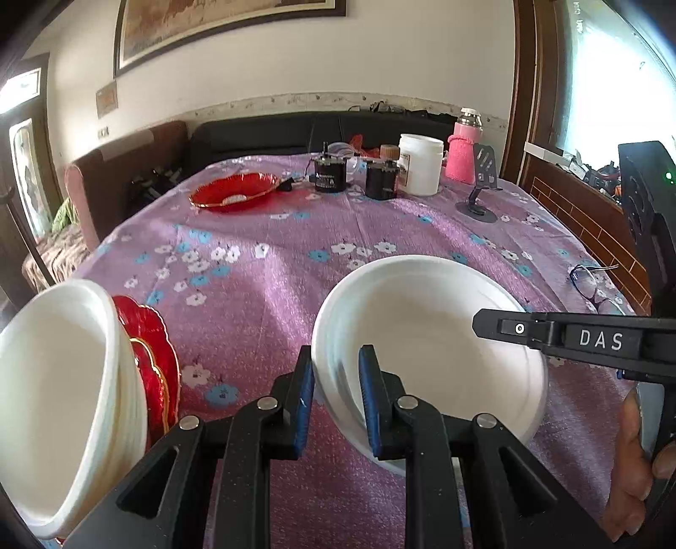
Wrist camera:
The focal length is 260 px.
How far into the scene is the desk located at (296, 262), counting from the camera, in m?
0.257 m.
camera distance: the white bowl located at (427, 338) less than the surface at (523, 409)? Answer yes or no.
No.
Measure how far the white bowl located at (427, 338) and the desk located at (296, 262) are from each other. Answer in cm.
14.9 cm.
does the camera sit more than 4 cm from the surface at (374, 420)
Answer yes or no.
Yes.
